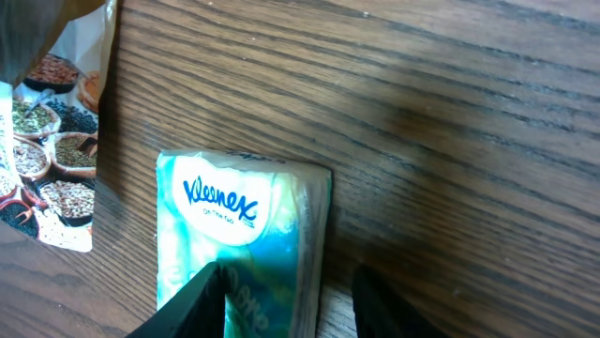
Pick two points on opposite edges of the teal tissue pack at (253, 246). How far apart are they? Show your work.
Physical size ≈ 5.7 cm
Endpoints: (156, 238), (322, 253)
Apparent size = √((322 − 156)² + (253 − 238)²) = 167 px
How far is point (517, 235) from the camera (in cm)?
8.1
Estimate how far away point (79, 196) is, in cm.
12.1
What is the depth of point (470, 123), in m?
0.083
